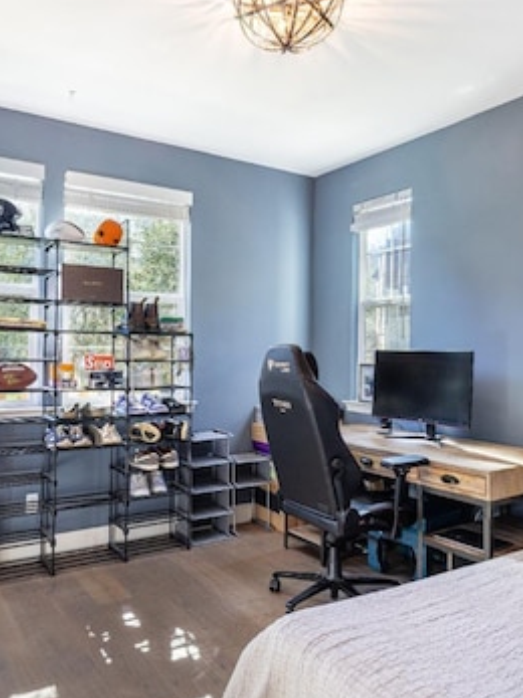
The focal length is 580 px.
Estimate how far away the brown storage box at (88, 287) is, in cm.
340.7
